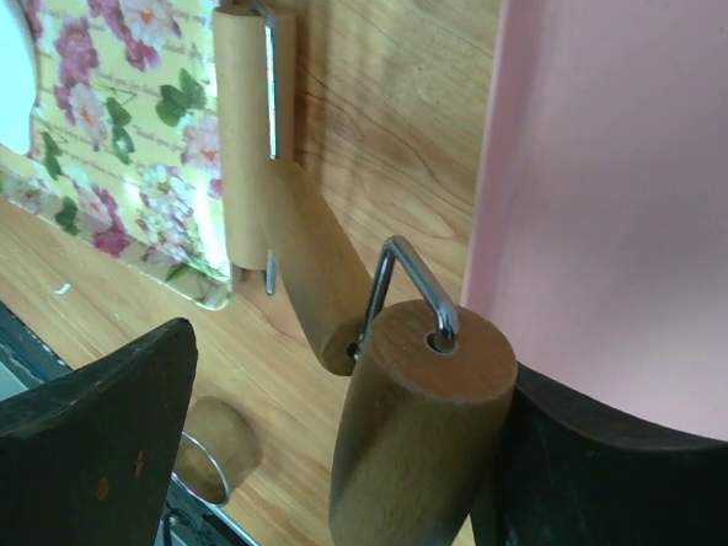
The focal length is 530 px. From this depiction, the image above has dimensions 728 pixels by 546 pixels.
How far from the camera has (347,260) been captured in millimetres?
147

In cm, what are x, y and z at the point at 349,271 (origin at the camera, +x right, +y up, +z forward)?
(-0.4, 0.1, 14.3)

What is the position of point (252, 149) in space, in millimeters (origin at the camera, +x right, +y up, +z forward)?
(-44, 48, 204)

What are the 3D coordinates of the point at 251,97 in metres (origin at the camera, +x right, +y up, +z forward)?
(-0.042, 0.065, 0.193)

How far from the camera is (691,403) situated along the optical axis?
0.181 m

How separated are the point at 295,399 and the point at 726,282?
0.225 meters

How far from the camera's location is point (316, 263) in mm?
145

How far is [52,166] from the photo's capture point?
13.12 inches

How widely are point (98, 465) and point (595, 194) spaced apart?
0.495 ft

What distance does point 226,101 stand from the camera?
7.72 inches

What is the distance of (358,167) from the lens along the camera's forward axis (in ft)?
0.696

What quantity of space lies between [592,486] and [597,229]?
11.9 centimetres

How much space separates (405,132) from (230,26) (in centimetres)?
7.1

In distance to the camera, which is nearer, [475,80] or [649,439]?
[649,439]

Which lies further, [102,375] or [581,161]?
[581,161]

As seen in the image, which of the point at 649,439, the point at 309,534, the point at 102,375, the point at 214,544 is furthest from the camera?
the point at 214,544

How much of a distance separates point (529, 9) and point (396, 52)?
47mm

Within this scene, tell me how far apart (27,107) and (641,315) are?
34.8 centimetres

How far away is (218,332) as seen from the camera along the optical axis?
12.76 inches

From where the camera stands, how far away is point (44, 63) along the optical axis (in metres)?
0.287

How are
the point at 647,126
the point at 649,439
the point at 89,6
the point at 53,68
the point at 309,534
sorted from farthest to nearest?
the point at 309,534
the point at 53,68
the point at 89,6
the point at 647,126
the point at 649,439

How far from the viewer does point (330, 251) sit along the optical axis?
148 mm
